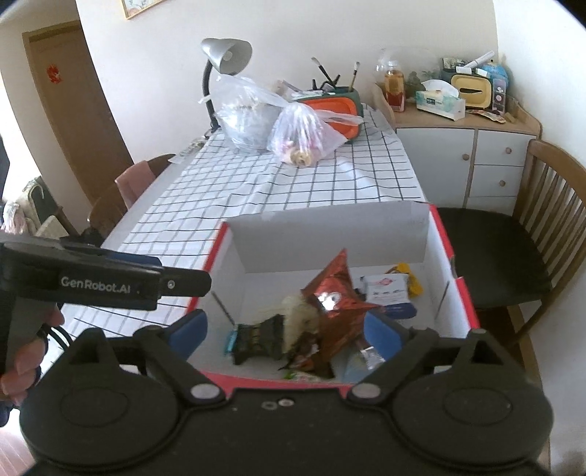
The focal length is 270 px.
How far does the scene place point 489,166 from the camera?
730mm

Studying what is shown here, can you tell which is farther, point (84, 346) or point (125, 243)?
point (125, 243)

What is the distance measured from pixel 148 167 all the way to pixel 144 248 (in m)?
0.544

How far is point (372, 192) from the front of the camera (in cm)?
52.3

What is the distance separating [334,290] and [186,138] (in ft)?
3.940

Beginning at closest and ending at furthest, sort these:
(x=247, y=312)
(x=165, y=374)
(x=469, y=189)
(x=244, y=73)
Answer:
(x=165, y=374), (x=247, y=312), (x=469, y=189), (x=244, y=73)

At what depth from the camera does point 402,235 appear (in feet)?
1.131

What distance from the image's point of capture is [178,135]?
1.166 m

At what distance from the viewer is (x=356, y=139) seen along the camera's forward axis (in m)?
0.733

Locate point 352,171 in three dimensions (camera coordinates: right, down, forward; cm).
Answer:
(14.8, -17.9, 59.7)

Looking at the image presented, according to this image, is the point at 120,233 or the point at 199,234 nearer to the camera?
the point at 199,234

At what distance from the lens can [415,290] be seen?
12.62 inches

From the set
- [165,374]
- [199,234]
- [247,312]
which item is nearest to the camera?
[165,374]

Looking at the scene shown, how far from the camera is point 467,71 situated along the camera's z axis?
0.680 m

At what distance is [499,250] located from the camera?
701 mm

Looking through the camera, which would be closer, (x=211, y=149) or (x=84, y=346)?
(x=84, y=346)

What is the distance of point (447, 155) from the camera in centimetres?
75.0

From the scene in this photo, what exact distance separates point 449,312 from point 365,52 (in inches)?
39.92

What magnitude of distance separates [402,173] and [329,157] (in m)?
0.199

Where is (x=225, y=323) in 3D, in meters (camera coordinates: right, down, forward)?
(-0.081, 0.095, 0.337)

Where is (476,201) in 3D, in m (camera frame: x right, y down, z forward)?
(0.707, -0.182, 0.836)

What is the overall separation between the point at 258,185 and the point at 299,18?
746 mm

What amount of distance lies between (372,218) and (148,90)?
4.063 ft
